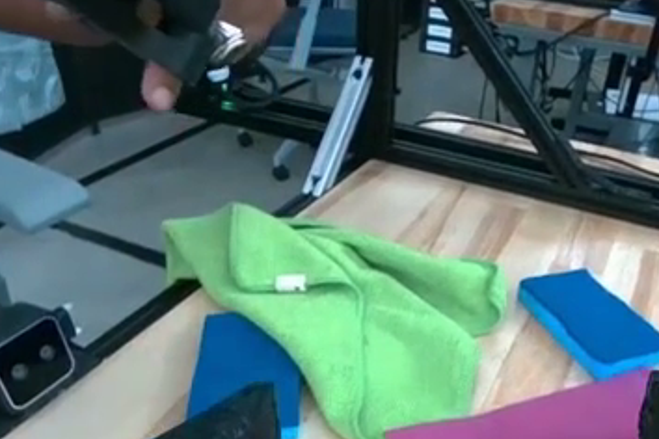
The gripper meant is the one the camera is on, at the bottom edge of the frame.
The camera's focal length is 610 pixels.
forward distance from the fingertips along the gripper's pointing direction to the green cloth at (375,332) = 0.284 m.
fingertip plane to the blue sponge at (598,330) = 0.297 m.
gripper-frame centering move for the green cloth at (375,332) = Left 0.036 m, down 0.103 m.
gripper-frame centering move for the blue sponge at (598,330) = Right 0.119 m, down 0.107 m.
